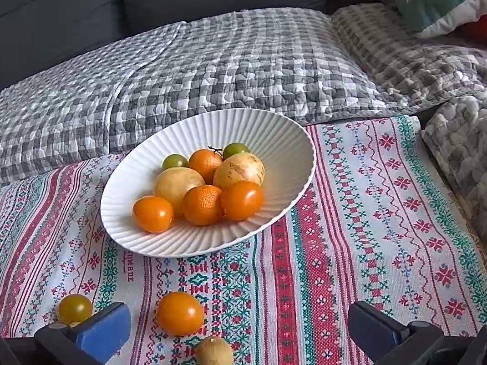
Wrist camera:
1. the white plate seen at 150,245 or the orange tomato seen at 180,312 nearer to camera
the orange tomato
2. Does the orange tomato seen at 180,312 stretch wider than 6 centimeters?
nope
